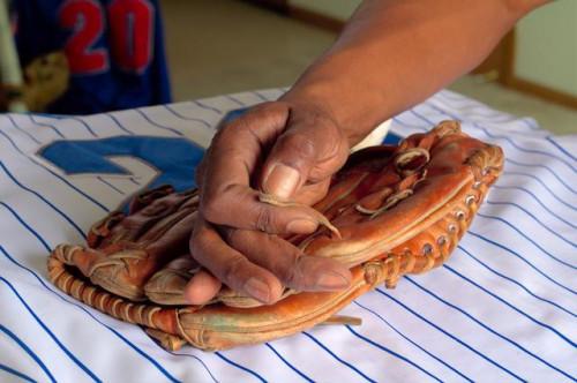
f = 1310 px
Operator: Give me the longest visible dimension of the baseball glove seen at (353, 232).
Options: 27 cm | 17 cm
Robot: 27 cm
